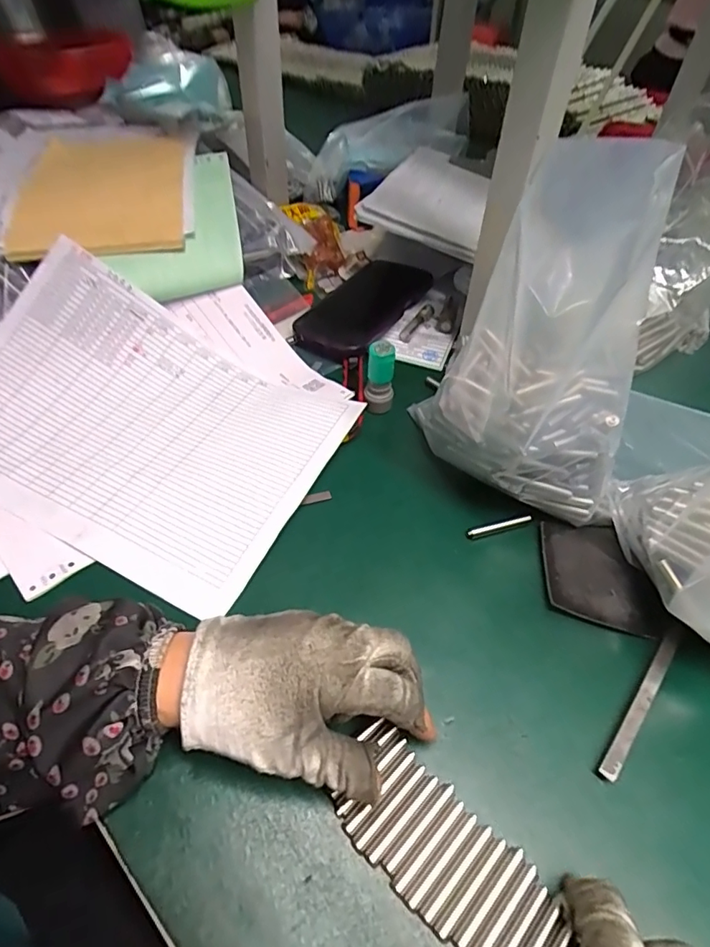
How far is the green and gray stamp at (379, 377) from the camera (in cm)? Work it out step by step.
Edges: (381, 339), (378, 414)
Physical size ~ 6.1 cm
Apparent size = sqrt((381 - 378)**2 + (414 - 339)**2) = 75 px
Focal length ~ 520 px
Distance = focal length * physical size / apparent size = 520 * 6.1 / 75 = 42.3 cm
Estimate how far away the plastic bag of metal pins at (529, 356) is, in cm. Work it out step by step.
Edges: (597, 138), (524, 504)
Physical size ~ 24.0 cm
Apparent size = sqrt((597 - 524)**2 + (504 - 138)**2) = 373 px
Distance = focal length * physical size / apparent size = 520 * 24.0 / 373 = 33.5 cm
